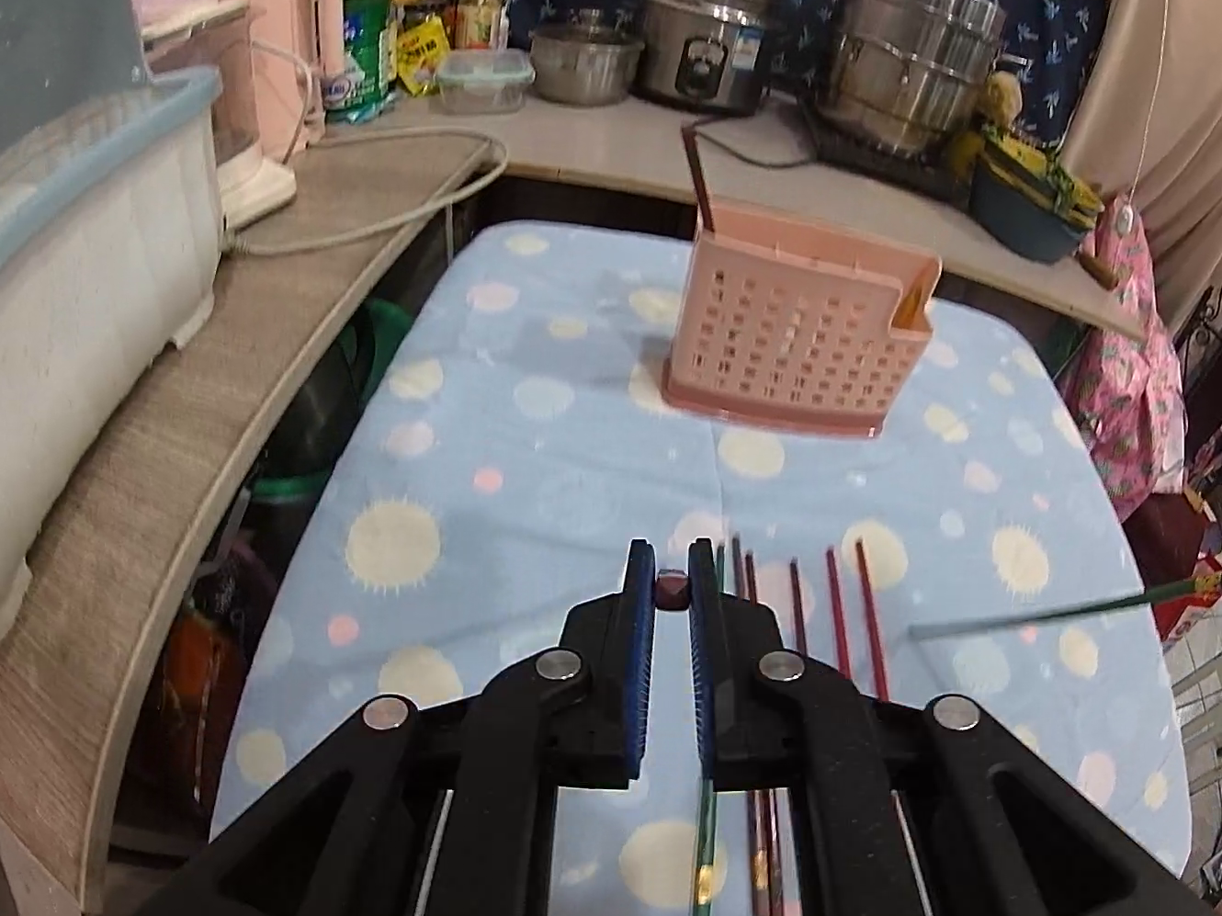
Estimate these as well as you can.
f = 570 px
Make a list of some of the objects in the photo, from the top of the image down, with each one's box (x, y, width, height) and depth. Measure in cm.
- stainless steel pot: [530, 12, 114, 95], 75.1 cm
- stainless steel pot: [819, 36, 163, 120], 72.0 cm
- clear plastic container: [436, 49, 99, 66], 67.2 cm
- pink floral cloth: [1060, 198, 125, 323], 81.1 cm
- pink plastic basket: [663, 200, 278, 235], 37.2 cm

